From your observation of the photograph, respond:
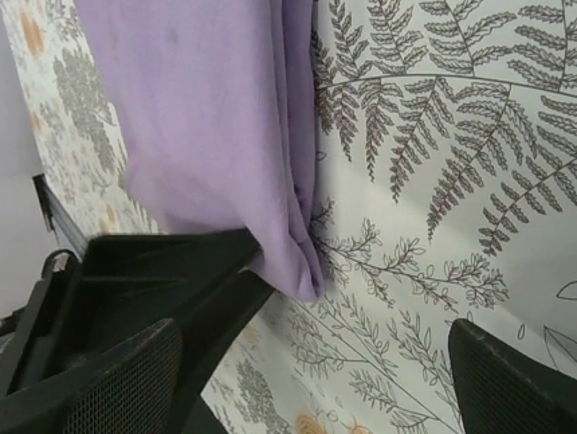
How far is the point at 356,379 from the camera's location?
0.769 ft

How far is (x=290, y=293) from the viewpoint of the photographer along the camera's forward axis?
224 mm

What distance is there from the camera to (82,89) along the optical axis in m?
0.464

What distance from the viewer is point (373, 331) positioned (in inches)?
8.37

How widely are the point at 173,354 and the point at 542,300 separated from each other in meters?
0.103

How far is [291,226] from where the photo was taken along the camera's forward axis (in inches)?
8.12

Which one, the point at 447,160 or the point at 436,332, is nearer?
the point at 447,160

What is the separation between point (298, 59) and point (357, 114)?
29 millimetres

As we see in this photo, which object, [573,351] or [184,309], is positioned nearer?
[573,351]

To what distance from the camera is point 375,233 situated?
0.194 meters

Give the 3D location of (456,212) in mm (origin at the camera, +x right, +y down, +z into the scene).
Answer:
(51, -1, 159)

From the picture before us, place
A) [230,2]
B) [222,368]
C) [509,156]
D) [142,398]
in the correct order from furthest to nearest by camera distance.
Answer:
[222,368] > [230,2] > [509,156] > [142,398]

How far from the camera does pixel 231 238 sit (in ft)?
0.774

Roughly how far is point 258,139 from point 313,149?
0.027 metres

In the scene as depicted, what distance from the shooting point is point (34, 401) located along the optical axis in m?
0.088

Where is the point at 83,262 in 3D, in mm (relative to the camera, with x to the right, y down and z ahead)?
(-92, 21, 242)

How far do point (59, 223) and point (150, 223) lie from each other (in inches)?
17.16

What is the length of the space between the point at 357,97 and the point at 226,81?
0.048m

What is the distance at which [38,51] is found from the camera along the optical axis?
0.560 m

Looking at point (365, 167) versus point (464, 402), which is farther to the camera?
point (365, 167)

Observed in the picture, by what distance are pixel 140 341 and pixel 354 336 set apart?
123mm

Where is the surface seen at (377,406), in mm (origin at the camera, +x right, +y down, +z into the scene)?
(40, 84, 226)

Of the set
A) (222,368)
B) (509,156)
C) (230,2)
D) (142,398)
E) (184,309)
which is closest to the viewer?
(142,398)
